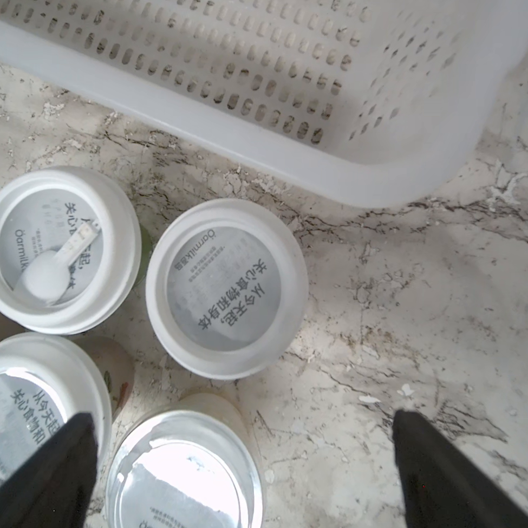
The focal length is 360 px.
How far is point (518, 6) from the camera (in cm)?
12.4
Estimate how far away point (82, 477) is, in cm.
9.1
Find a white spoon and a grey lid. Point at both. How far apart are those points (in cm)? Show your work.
White spoon: at (44, 281), depth ~ 16.0 cm
Grey lid: at (184, 486), depth ~ 15.9 cm
Gap in the image plane ~ 10.4 cm
Depth gap = 16.0 - 15.9 = 0.1 cm
Straight-line distance = sqrt(gap in the image plane**2 + depth gap**2) = sqrt(10.4**2 + 0.1**2) = 10.4 cm
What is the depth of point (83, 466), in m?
0.092
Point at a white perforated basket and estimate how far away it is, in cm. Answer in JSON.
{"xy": [318, 39], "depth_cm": 23.1}
